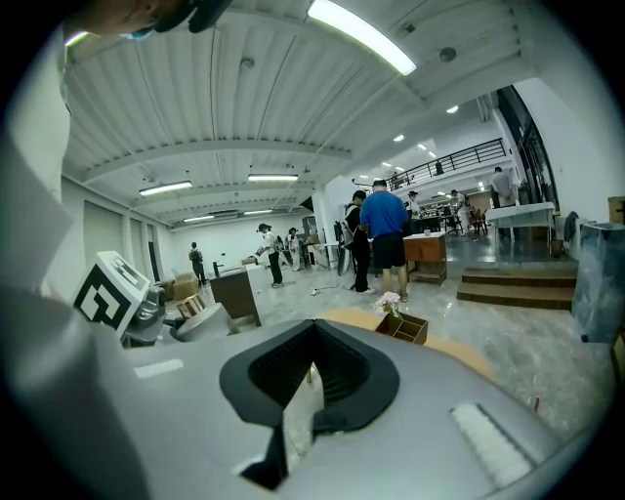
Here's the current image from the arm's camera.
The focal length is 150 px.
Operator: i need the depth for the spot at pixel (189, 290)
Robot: about 139.7 in
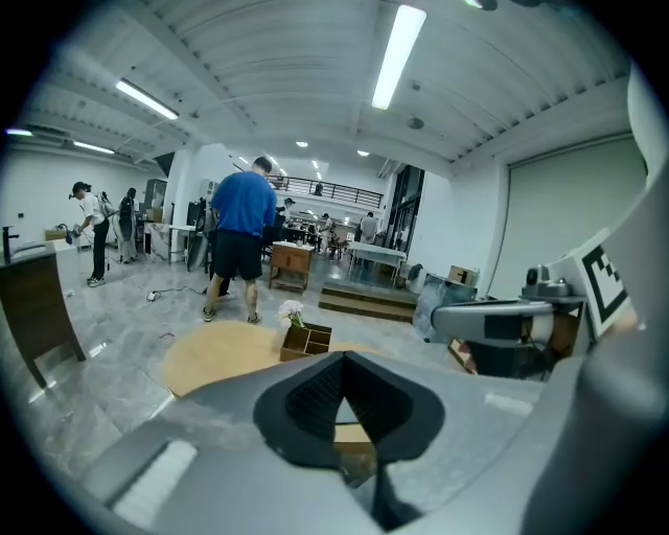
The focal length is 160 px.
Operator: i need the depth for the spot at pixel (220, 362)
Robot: about 18.9 in
